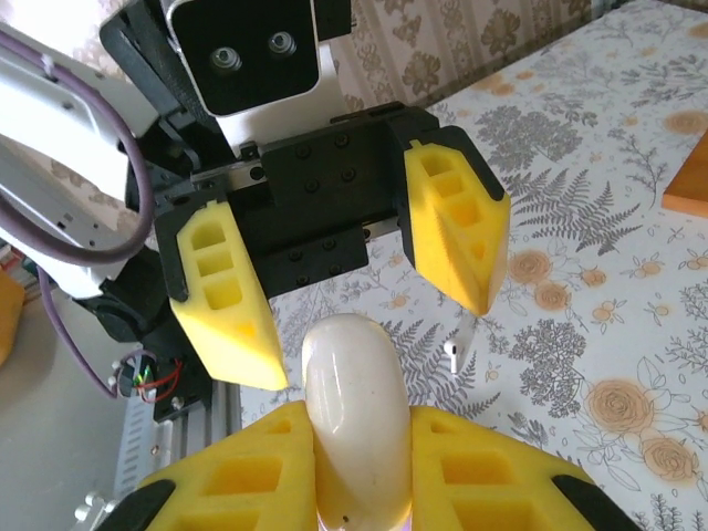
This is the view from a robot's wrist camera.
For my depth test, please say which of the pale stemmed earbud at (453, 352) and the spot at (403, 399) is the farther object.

The pale stemmed earbud at (453, 352).

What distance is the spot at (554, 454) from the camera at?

0.306 m.

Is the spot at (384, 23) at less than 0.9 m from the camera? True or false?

True.

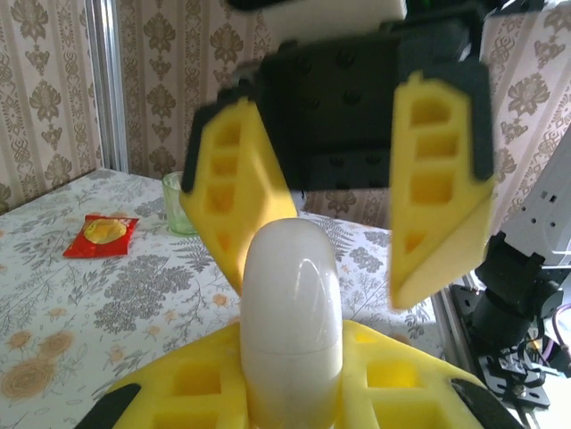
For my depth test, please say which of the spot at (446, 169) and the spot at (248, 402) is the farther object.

The spot at (446, 169).

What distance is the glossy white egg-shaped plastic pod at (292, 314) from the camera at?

0.061 m.

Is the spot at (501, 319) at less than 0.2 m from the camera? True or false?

False.

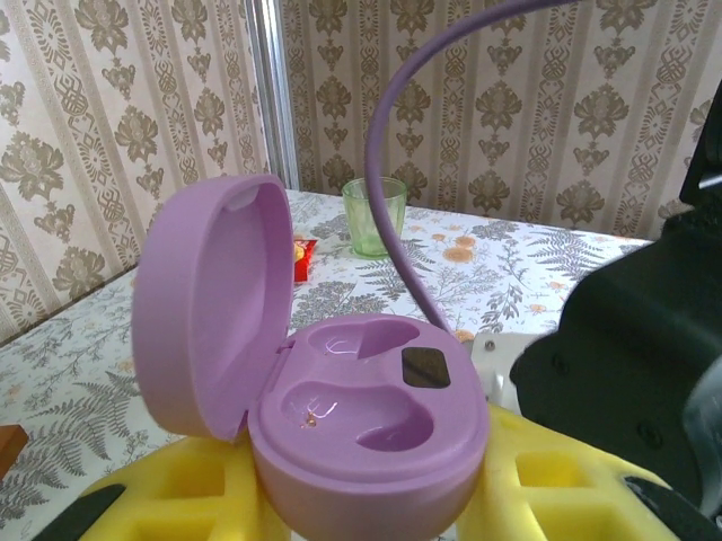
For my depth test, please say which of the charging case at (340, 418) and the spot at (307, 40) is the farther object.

The spot at (307, 40).

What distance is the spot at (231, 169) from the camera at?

0.761 m.

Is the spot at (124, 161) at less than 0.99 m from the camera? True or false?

True.

